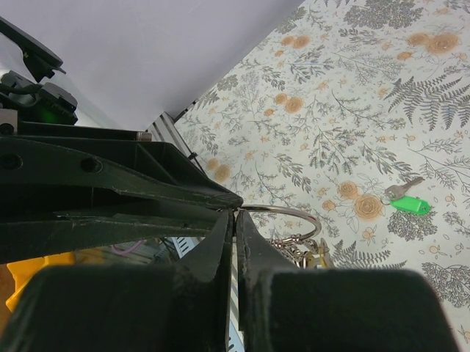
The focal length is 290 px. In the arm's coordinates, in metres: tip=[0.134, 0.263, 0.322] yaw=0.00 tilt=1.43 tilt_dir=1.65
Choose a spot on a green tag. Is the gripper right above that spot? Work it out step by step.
Green tag: at (410, 204)
Going straight down, the gripper lands at: (357, 296)
Gap right in the image: about 0.093 m
Gap up in the image: about 0.110 m
Image right, in the arm's axes = (cos(yaw), sin(yaw)) = (cos(0.00), sin(0.00)) = (1.000, 0.000)
Image up, in the arm's axes = (-sin(yaw), cos(yaw)) = (0.000, 1.000)
Move = gap right * image right + gap up * image up = 0.093 * (1.000, 0.000) + 0.110 * (0.000, 1.000) = (0.093, 0.110) m
Target = tip + move = (0.134, 0.263) + (0.093, 0.110) = (0.227, 0.373) m
Length of the move = sqrt(0.093^2 + 0.110^2) = 0.144 m
Lined up (within 0.02 m)? 0.144 >= 0.02, so no
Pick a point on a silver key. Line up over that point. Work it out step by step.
Silver key: at (395, 192)
Going straight down, the gripper lands at: (357, 296)
Gap right in the image: about 0.080 m
Gap up in the image: about 0.133 m
Image right, in the arm's axes = (cos(yaw), sin(yaw)) = (cos(0.00), sin(0.00)) = (1.000, 0.000)
Image up, in the arm's axes = (-sin(yaw), cos(yaw)) = (0.000, 1.000)
Move = gap right * image right + gap up * image up = 0.080 * (1.000, 0.000) + 0.133 * (0.000, 1.000) = (0.080, 0.133) m
Target = tip + move = (0.134, 0.263) + (0.080, 0.133) = (0.214, 0.396) m
Length of the move = sqrt(0.080^2 + 0.133^2) = 0.155 m
Already lined up (within 0.02 m)? 0.155 >= 0.02, so no
